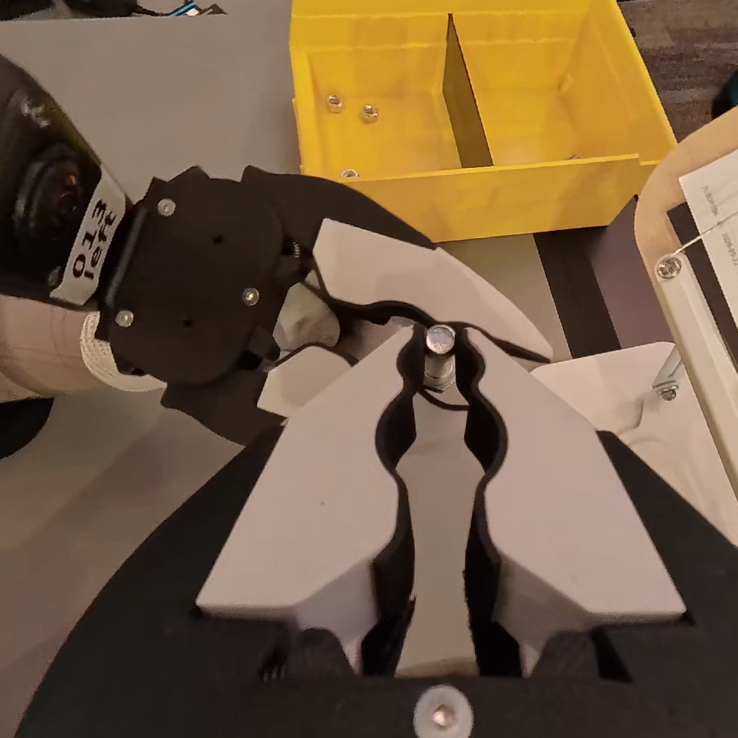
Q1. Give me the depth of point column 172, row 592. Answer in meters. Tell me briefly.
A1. Approximately 0.069 m.

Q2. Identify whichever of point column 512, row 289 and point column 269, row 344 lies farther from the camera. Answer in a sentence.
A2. The more distant is point column 512, row 289.

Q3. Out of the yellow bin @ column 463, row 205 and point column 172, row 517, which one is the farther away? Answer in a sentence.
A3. The yellow bin @ column 463, row 205 is farther.

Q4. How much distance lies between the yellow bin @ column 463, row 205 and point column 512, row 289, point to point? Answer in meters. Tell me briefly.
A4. About 0.089 m.

